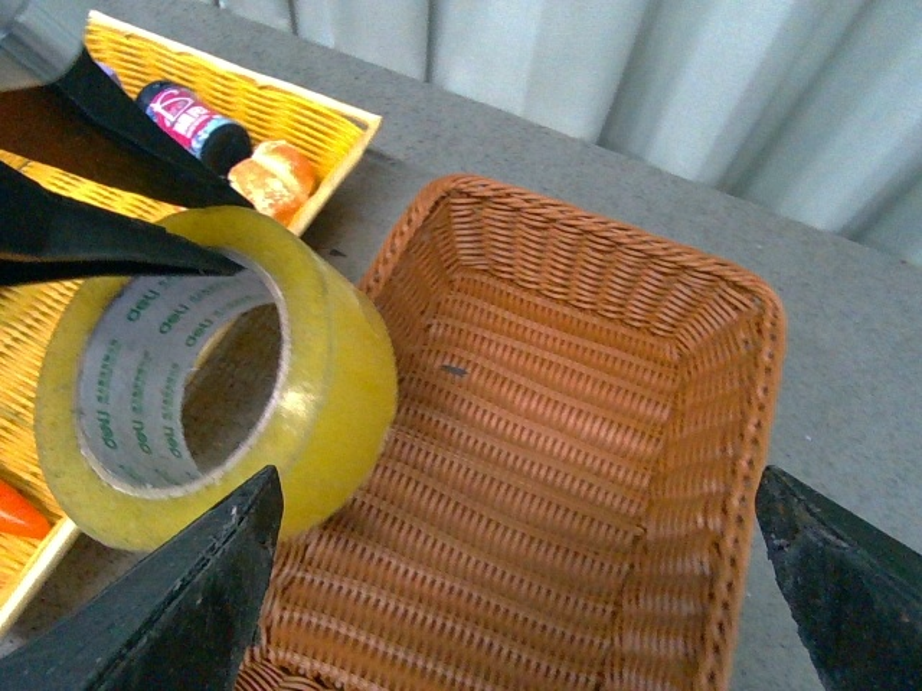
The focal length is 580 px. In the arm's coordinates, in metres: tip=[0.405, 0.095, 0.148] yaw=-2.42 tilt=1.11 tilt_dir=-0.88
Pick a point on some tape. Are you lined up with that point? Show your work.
Tape: pixel (180, 385)
Spot straight below the gripper: (445, 645)
Error right in the image ≈ -0.114 m
Error up in the image ≈ 0.078 m
Image right, in the arm's axes = (cos(yaw), sin(yaw)) = (cos(-2.42), sin(-2.42)) = (-0.751, -0.661)
Image up, in the arm's axes = (-sin(yaw), cos(yaw)) = (0.661, -0.751)
Move = error right × image right + error up × image up = -0.114 × (-0.751, -0.661) + 0.078 × (0.661, -0.751) = (0.137, 0.017) m
New position = tip + move = (0.405, 0.095) + (0.137, 0.017) = (0.542, 0.112) m
Distance to move = √(0.137² + 0.017²) = 0.138 m
Lined up (within 0.02 m)? 0.138 ≥ 0.02, so no
